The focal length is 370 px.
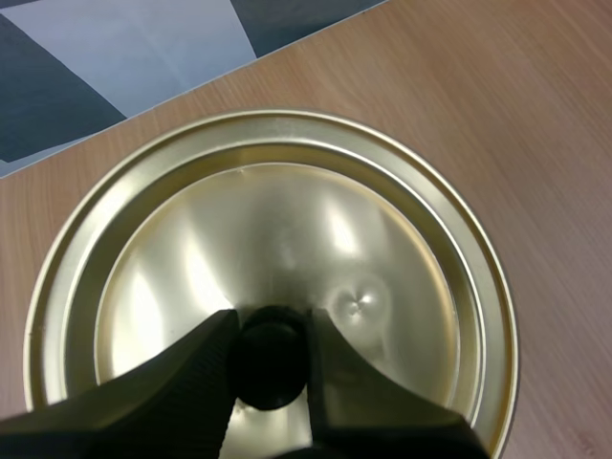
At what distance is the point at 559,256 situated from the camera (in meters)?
0.22

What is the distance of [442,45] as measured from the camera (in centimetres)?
28.4

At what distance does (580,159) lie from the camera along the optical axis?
0.24 m

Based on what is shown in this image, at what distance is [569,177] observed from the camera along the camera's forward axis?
236mm

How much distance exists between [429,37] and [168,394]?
1.008ft

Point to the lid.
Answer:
[286, 230]

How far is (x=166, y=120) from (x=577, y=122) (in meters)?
0.31

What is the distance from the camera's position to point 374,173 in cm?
15.7

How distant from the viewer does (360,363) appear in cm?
7.9

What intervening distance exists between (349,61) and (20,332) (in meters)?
0.32

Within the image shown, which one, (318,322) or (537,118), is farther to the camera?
(537,118)

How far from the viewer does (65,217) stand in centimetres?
29.7

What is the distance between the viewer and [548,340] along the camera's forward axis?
0.21 m

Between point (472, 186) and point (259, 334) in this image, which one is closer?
point (259, 334)

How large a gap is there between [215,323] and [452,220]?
0.319 feet

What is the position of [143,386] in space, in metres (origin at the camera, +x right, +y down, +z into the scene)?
(-0.032, 0.030, 0.071)

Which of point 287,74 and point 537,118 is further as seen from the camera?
point 287,74

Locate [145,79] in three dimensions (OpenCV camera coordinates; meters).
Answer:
(-0.153, -0.137, 0.340)
